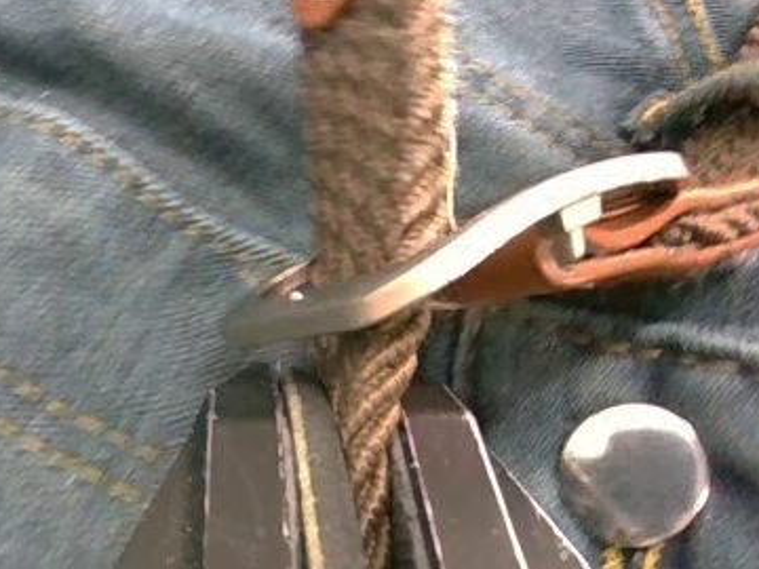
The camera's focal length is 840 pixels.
For my lab report, what is the width of the round silver metal button?
1.6 centimeters
Determine whether the round silver metal button or the silver-grey rectangular metal buckle is closer to the camera.
A. the round silver metal button
B. the silver-grey rectangular metal buckle
B. the silver-grey rectangular metal buckle
How far into the scene is the brown woven braided belt, counting from the camera?
A. 13.1 centimeters
B. 2.1 centimeters
C. 3.8 centimeters
D. 7.1 centimeters
D. 7.1 centimeters
